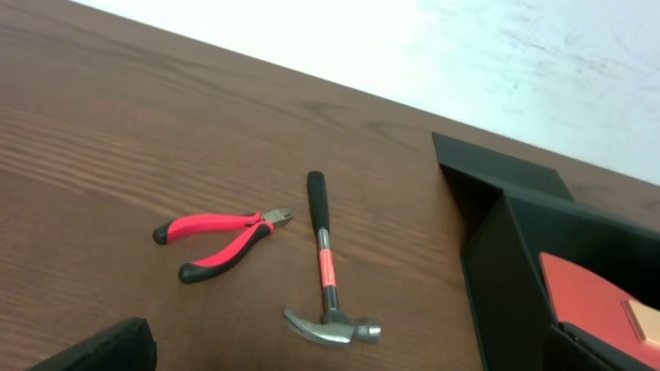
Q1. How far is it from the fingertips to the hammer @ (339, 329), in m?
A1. About 0.179 m

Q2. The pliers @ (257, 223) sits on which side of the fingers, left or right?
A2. Left

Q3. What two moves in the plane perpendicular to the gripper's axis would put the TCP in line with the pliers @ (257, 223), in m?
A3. Left: 0.072 m, down: 0.082 m

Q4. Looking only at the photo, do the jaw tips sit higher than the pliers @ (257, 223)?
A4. No

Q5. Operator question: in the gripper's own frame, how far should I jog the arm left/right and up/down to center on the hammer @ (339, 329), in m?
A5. Left: 0.006 m, down: 0.122 m

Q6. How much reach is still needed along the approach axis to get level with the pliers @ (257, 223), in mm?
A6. About 205 mm

